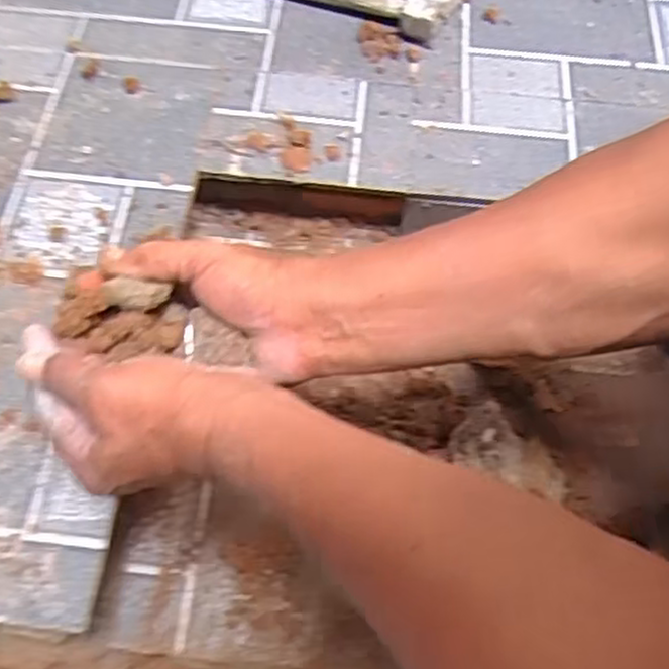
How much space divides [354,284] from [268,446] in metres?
0.12

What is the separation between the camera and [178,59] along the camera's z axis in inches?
28.07

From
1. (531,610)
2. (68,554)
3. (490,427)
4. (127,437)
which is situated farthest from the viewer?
(490,427)

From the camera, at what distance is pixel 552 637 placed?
9.77 inches

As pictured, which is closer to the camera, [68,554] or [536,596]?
[536,596]

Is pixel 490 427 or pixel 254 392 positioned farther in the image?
pixel 490 427

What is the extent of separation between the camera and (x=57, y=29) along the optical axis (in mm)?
722

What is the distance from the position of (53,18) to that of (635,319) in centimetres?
64.7

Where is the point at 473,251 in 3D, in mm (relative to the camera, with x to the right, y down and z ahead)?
(76, -46, 402)

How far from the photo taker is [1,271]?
615 mm

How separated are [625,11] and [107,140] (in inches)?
22.25

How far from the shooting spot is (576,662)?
0.24 metres

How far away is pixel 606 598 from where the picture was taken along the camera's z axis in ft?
0.87

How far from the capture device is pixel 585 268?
0.38m

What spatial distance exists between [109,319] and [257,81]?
1.184 ft

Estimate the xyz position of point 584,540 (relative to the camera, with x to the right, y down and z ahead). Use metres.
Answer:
(0.094, 0.075, 0.297)

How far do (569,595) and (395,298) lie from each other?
0.19 m

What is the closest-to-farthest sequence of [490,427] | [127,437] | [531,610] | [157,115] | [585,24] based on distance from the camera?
[531,610], [127,437], [490,427], [157,115], [585,24]

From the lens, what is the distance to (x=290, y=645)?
60.0 cm

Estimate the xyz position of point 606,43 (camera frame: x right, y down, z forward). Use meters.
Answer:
(0.287, -0.306, 0.748)

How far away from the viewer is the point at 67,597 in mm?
528

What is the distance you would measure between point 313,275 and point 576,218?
14.8 cm

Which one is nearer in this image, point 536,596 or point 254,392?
point 536,596
